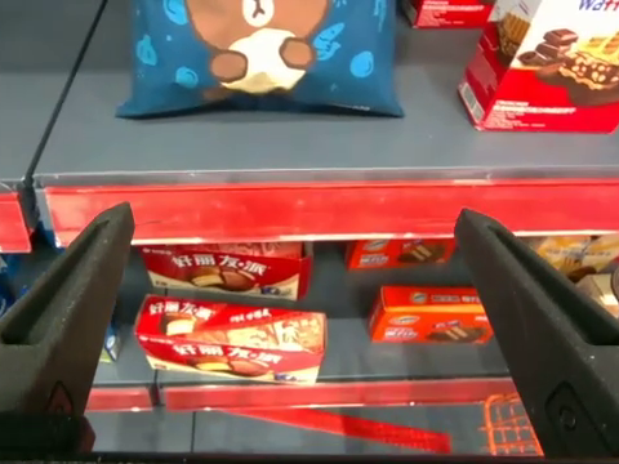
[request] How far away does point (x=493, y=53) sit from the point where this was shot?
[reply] 294 millimetres
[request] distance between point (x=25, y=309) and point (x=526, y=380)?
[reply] 106 millimetres
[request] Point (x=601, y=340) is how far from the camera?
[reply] 86 millimetres
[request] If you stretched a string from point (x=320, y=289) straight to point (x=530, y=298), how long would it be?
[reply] 601 millimetres
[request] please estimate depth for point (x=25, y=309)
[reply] 76 millimetres
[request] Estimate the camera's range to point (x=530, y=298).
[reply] 93 millimetres
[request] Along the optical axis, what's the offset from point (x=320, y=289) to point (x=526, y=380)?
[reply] -593 millimetres
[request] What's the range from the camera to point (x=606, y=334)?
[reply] 86 millimetres
